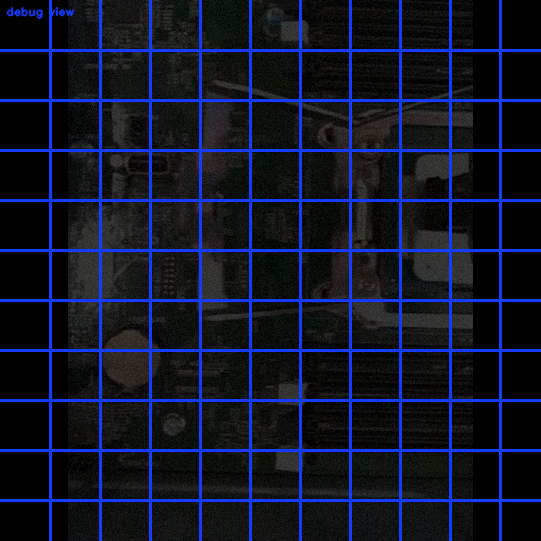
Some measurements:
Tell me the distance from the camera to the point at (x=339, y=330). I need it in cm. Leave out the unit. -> 16.8
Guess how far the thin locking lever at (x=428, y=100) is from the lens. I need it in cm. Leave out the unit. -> 14.8
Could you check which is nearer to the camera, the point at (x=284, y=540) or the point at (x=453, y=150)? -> point at (x=284, y=540)
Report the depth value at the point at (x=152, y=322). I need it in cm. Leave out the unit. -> 16.8
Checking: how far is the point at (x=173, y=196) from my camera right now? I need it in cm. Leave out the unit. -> 16.5
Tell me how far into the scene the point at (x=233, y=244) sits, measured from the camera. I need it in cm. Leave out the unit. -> 16.6
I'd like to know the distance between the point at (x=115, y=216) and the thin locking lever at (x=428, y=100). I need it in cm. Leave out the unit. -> 11.2
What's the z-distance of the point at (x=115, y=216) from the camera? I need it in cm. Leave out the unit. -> 16.5
